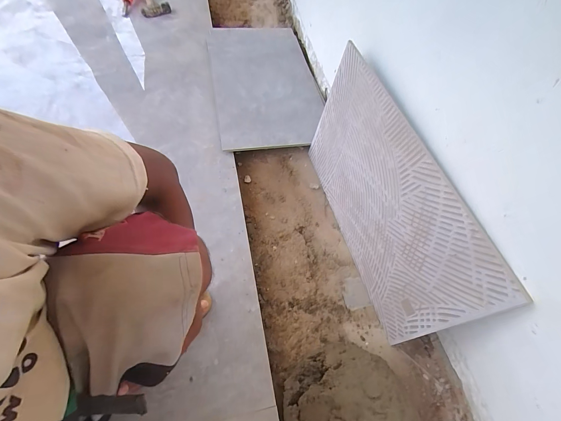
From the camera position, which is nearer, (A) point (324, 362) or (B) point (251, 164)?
(A) point (324, 362)

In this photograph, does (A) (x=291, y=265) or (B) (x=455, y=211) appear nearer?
(B) (x=455, y=211)

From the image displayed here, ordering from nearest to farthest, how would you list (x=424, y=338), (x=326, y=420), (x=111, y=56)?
(x=326, y=420) < (x=424, y=338) < (x=111, y=56)

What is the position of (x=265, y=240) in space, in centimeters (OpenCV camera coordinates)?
(-4.1, 8.3, 78.7)

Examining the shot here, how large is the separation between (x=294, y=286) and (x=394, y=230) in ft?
0.950

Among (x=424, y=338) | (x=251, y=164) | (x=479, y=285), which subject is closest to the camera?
(x=479, y=285)

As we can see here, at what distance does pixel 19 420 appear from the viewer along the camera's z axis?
0.217 metres

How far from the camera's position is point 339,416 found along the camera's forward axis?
0.484 meters

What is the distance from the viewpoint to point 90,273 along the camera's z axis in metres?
0.250

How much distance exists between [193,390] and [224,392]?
61 mm

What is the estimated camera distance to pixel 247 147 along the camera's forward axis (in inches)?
34.63

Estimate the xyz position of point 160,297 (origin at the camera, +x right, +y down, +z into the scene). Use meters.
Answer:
(-0.106, 0.077, 0.258)

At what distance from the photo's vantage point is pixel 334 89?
0.717m

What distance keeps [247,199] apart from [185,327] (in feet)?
1.845

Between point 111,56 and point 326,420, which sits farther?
point 111,56

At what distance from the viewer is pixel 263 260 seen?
76.2 cm

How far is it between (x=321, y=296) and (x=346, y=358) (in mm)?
172

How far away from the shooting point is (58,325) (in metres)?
0.251

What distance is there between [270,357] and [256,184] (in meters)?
0.470

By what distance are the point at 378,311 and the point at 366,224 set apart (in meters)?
0.211

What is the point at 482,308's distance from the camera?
412 millimetres

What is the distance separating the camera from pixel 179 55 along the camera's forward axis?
109.5cm

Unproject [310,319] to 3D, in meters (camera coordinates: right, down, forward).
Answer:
(0.074, 0.263, 0.687)
